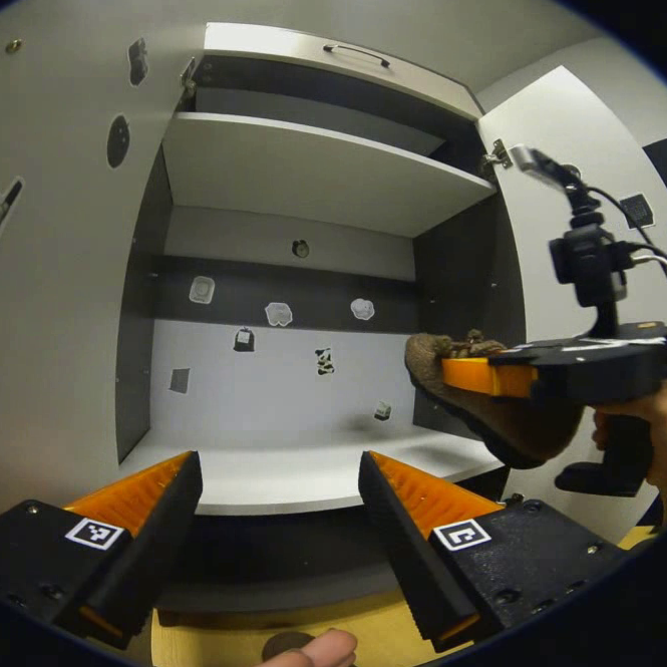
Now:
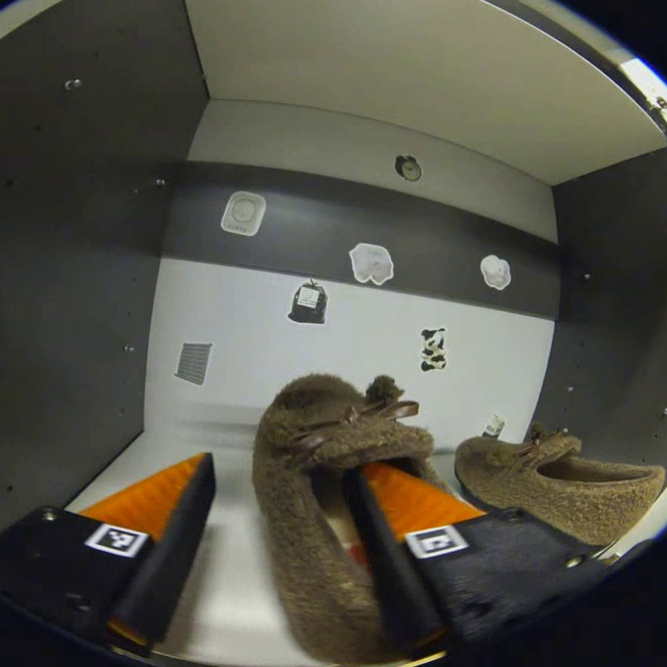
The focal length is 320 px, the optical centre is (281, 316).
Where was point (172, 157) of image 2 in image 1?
[155, 254]
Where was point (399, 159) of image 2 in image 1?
[295, 244]
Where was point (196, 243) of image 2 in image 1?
[174, 308]
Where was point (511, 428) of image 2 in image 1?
[396, 410]
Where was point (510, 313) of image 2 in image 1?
[376, 333]
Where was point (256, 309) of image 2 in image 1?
[213, 346]
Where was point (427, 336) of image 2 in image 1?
[319, 353]
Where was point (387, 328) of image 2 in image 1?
[293, 351]
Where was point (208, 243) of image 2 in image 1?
[181, 308]
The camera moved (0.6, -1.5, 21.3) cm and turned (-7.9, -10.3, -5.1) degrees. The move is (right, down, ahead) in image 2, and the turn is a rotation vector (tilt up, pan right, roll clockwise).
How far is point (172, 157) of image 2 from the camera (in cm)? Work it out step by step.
Match in image 1: (155, 254)
Lens distortion: too large to triangulate
Estimated depth ~ 24.7 cm
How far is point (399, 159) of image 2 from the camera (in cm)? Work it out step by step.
Match in image 1: (295, 244)
Lens distortion: too large to triangulate
Estimated depth ~ 28.8 cm
